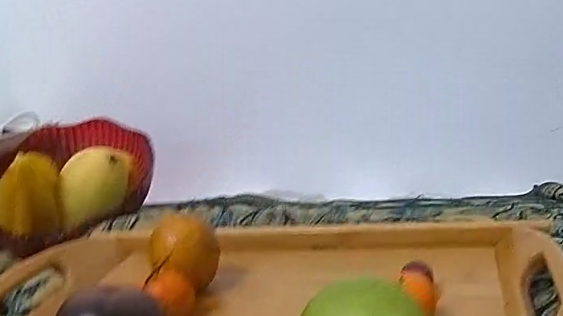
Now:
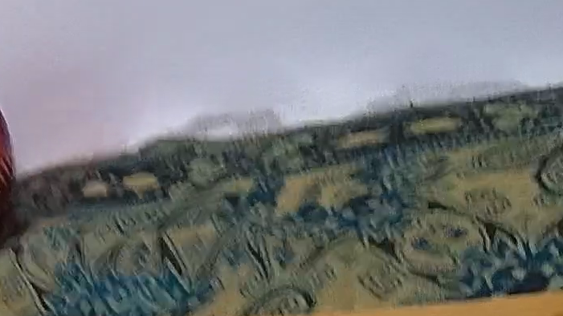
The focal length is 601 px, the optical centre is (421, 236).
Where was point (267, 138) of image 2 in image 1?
[325, 202]
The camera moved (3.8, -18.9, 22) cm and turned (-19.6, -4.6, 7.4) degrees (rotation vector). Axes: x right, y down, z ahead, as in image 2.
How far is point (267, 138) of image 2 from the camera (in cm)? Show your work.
Same point in image 1: (325, 202)
Lens distortion: small
Without the rotation = (325, 202) rotated by (19.6, 4.6, -7.4) degrees = (351, -4)
Disparity in y = -4 - 138 = -142 px
Pixels from centre = -4 - 236 = -240 px
Depth = (focal length * move down - pixels from centre * move ahead) / disparity = (601 * (-18.9) - (-240) * 22) / (-142) = (-11358.9 - (-5280)) / (-142) = -6078.9 / (-142) = 42.8 cm
